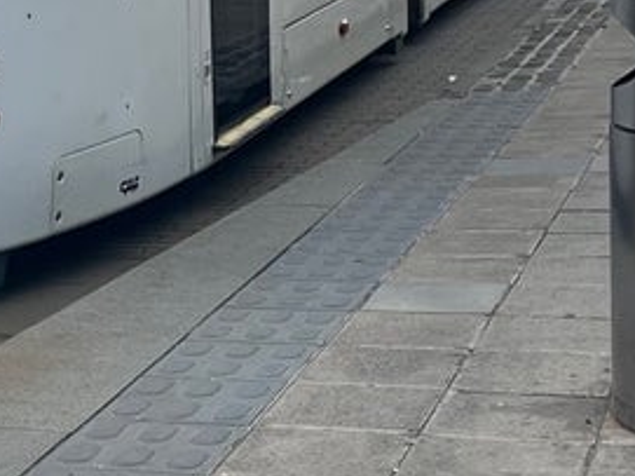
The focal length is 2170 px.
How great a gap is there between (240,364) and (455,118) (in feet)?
17.3

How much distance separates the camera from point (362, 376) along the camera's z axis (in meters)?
6.71

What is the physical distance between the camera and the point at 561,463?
19.0ft

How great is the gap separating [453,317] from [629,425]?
4.72 ft

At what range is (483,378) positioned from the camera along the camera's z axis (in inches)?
261

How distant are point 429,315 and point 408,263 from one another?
0.85 m

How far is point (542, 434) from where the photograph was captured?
6055 mm

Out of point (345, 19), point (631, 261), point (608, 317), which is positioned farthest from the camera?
point (345, 19)

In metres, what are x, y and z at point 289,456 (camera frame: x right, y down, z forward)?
(-0.08, 0.60, 5.95)

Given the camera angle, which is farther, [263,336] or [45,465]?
[263,336]

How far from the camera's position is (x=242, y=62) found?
1033 centimetres

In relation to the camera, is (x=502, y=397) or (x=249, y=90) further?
(x=249, y=90)

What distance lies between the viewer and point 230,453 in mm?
6011

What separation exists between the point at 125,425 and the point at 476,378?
3.57 ft

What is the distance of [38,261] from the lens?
9.21m

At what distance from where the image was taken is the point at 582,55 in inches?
564

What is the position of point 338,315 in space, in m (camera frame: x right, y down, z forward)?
(0.07, 0.27, 7.54)

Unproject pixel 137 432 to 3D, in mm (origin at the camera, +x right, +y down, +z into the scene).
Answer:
(-523, 565, 6289)

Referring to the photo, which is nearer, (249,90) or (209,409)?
(209,409)

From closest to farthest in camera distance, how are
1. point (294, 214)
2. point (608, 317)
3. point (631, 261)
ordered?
point (631, 261), point (608, 317), point (294, 214)

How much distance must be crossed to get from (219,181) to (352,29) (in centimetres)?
229

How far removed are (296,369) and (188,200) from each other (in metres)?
3.62

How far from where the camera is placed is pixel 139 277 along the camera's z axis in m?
8.33
